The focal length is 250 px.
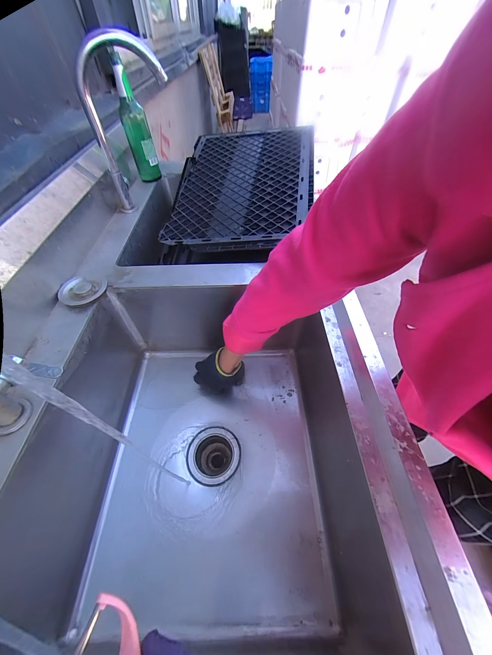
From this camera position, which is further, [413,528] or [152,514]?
[152,514]

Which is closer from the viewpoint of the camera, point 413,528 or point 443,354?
point 443,354

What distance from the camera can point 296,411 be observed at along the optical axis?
1.860ft

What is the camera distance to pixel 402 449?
0.948 ft

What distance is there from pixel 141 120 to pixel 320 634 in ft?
3.69

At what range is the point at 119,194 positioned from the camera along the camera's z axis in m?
0.64

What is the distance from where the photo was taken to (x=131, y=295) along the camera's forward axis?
505 mm

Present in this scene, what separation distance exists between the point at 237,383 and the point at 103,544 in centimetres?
37.3

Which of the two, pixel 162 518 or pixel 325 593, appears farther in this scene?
pixel 162 518

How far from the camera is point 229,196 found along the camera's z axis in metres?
0.64

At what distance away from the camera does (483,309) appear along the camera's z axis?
140 millimetres

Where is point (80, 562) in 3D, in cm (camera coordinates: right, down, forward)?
(-27.9, 39.6, 41.4)

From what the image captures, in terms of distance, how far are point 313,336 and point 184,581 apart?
1.766 feet

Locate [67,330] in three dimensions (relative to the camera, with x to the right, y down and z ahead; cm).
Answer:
(-30.6, 0.6, 42.2)

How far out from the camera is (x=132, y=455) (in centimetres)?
51.4

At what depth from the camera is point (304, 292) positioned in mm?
299

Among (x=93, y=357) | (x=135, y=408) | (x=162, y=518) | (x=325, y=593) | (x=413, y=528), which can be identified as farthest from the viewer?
(x=135, y=408)

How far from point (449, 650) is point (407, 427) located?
18.0cm

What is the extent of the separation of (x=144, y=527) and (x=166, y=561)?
0.214ft

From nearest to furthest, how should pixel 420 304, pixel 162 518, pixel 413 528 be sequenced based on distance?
1. pixel 420 304
2. pixel 413 528
3. pixel 162 518

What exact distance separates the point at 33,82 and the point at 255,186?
0.53 metres

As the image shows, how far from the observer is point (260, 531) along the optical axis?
1.440 feet

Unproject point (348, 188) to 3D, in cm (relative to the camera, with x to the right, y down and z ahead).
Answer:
(8.4, -11.4, 20.1)
